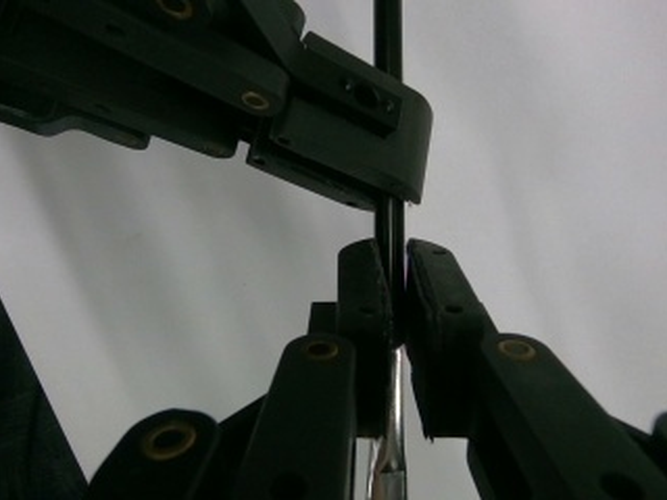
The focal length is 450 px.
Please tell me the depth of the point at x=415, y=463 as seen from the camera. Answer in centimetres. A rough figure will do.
21 centimeters
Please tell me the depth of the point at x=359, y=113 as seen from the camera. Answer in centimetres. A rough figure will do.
10 centimeters
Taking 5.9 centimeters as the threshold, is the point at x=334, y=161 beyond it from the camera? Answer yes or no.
Yes
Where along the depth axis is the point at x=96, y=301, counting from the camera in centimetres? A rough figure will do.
21 centimeters
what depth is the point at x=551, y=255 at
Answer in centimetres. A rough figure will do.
20 centimeters
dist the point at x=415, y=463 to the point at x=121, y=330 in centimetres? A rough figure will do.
15 centimeters
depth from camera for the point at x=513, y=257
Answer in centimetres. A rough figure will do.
20 centimeters
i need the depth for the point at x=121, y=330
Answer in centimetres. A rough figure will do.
22 centimeters
